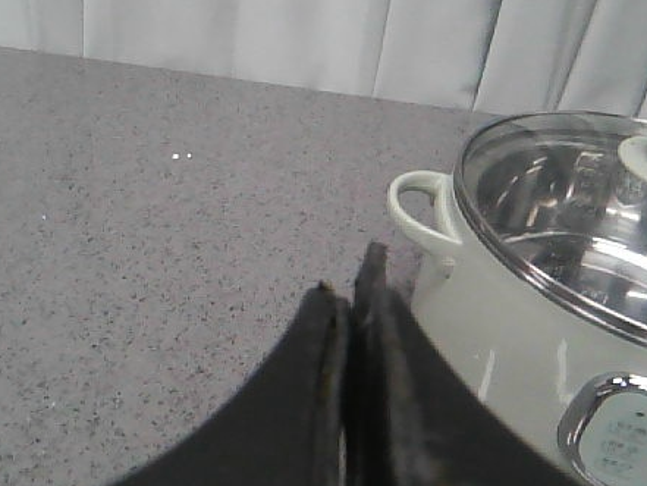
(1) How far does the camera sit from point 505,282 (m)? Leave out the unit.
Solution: 0.353
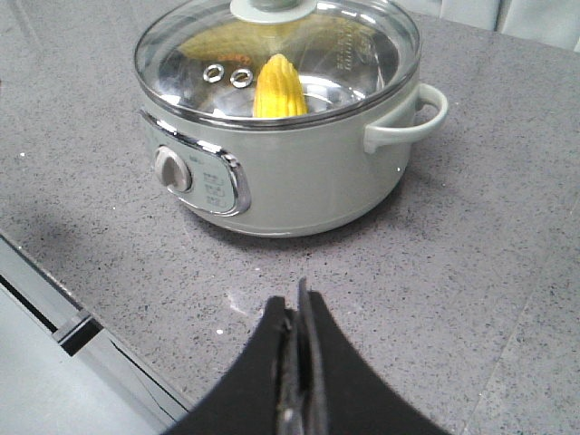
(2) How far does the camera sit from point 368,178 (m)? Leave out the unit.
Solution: 0.357
